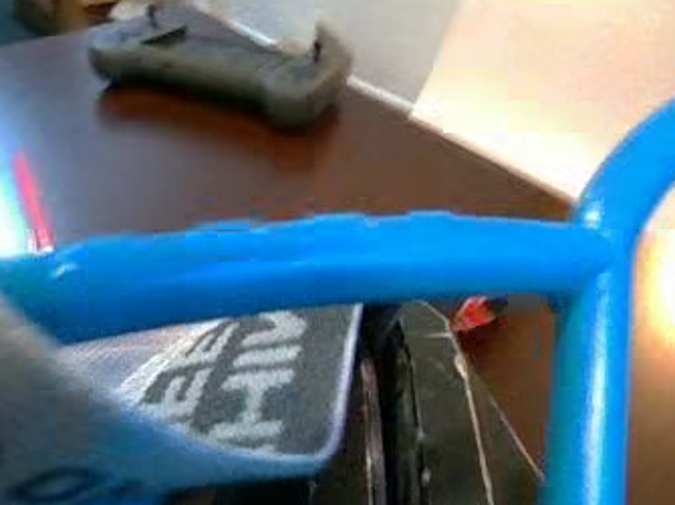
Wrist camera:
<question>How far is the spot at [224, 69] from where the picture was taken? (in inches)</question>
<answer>26.2in</answer>
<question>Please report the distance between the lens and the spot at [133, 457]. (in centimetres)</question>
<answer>7.2cm</answer>
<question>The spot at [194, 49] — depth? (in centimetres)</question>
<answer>69.7cm</answer>
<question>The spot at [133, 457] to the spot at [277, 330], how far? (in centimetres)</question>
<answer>3.0cm</answer>
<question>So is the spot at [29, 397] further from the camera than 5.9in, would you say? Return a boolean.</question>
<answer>false</answer>
